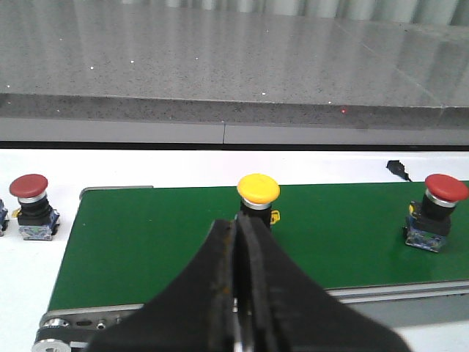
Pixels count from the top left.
What's the grasp width for the yellow button at [258, 188] (millimetres)? 37 mm
Distance from the red button at [445, 187] to the yellow button at [258, 188] (millimetres)? 187 mm
Guess how far the red button at [445, 187] is from the lens. I need it in millimetres. 351 mm
